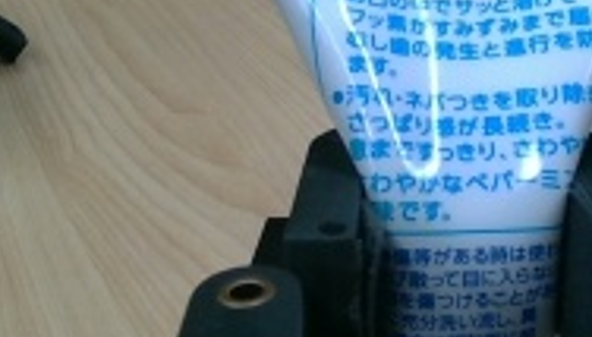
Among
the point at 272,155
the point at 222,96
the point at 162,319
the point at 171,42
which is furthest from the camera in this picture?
the point at 171,42

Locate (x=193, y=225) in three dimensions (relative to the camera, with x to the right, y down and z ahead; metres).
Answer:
(-0.047, 0.026, 0.336)

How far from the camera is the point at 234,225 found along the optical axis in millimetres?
333

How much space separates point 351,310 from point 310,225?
0.010 meters

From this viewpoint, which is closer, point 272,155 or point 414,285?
point 414,285

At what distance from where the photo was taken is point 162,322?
302 mm

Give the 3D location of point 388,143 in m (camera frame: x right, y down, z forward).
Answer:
(0.012, -0.003, 0.084)

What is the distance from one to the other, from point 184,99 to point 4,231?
4.50 inches

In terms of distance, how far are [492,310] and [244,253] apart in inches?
9.58

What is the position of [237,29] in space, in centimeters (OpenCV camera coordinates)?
(-3.6, -8.9, 44.4)

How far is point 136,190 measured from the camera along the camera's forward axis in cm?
35.5

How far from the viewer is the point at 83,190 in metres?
0.359

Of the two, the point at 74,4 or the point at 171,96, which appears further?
the point at 74,4

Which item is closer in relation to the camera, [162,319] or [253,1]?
[162,319]

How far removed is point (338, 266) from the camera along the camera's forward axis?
7.5 cm

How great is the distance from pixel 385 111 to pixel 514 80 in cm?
1.6

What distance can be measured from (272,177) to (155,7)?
0.180m

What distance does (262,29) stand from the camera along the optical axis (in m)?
0.442

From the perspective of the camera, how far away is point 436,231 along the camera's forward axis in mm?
84

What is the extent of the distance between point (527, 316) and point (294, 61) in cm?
34.4

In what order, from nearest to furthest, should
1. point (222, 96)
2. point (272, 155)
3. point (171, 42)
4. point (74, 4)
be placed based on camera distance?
point (272, 155)
point (222, 96)
point (171, 42)
point (74, 4)

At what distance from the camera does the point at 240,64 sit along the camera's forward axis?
41.8 centimetres

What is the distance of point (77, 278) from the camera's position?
0.322 metres
